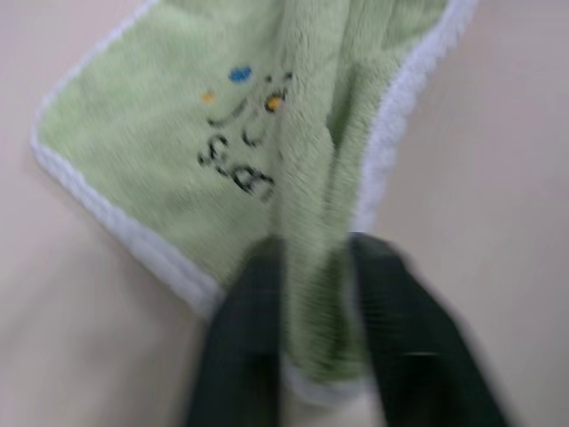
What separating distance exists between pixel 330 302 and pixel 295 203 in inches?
1.12

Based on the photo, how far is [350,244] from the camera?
83 mm

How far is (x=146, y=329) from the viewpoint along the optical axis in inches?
4.87

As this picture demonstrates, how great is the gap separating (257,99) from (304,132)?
49 millimetres

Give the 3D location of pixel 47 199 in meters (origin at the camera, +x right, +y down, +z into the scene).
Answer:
(-0.110, -0.007, 0.160)

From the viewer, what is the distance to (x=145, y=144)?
0.499ft

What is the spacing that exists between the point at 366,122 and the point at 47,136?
0.504ft

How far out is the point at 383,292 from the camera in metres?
0.071

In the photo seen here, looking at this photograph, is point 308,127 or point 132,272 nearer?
point 308,127

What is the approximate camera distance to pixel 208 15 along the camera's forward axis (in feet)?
0.590

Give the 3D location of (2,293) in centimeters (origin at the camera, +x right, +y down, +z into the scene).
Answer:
(-12.1, 3.4, 14.7)

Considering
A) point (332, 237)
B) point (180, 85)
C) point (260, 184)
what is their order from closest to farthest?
point (332, 237)
point (260, 184)
point (180, 85)

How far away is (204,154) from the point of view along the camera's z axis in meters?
0.142

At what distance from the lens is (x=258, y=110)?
141mm

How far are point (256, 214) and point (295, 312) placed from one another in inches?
1.54

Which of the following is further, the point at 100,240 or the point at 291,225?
the point at 100,240

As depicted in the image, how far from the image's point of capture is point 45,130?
169 millimetres

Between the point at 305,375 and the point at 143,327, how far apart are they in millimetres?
67

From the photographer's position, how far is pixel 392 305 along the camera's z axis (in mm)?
68

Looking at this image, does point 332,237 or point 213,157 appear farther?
point 213,157

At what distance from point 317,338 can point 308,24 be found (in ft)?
0.335

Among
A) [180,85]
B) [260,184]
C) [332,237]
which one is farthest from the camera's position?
[180,85]

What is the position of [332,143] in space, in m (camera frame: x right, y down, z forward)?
(0.015, -0.022, 0.107)
